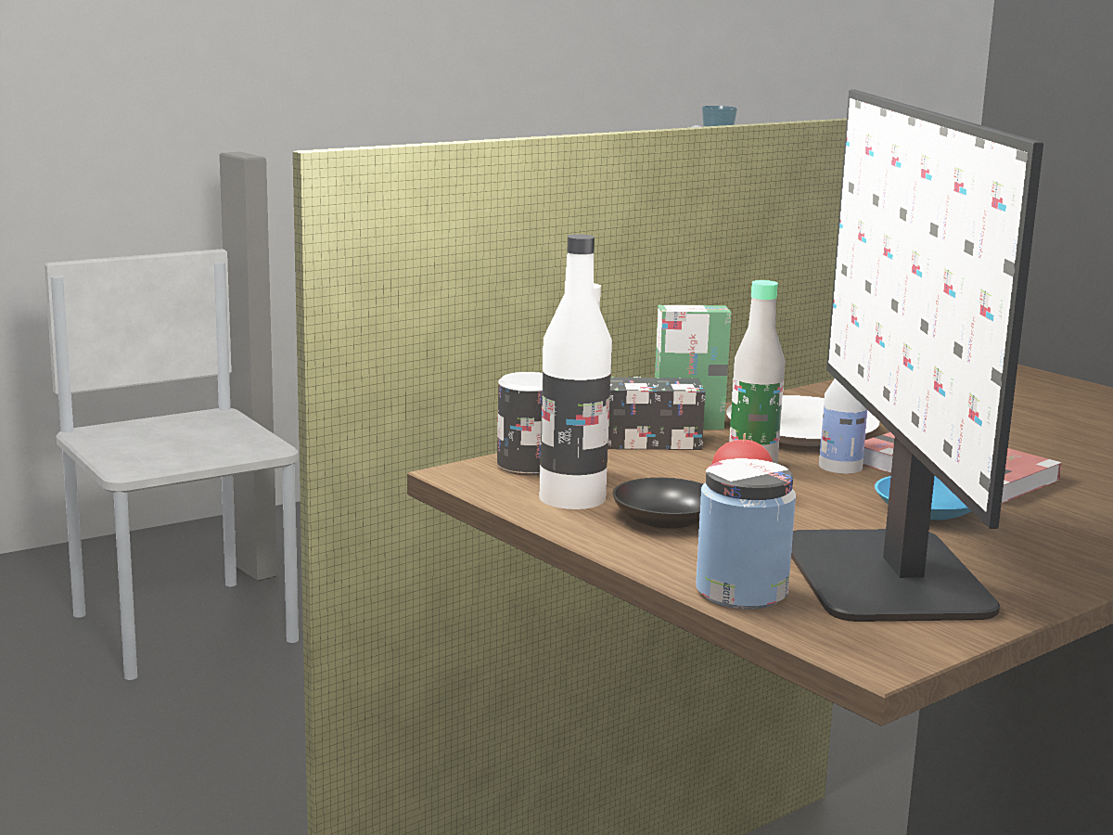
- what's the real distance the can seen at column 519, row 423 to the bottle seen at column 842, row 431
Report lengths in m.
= 0.39
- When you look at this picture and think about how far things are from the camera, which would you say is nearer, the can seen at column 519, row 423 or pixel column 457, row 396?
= can seen at column 519, row 423
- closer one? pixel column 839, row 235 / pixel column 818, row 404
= pixel column 839, row 235
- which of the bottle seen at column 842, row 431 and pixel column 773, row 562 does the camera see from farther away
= bottle seen at column 842, row 431
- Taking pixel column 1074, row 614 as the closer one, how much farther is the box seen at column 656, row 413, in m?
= 0.45
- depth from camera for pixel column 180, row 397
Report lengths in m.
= 4.14
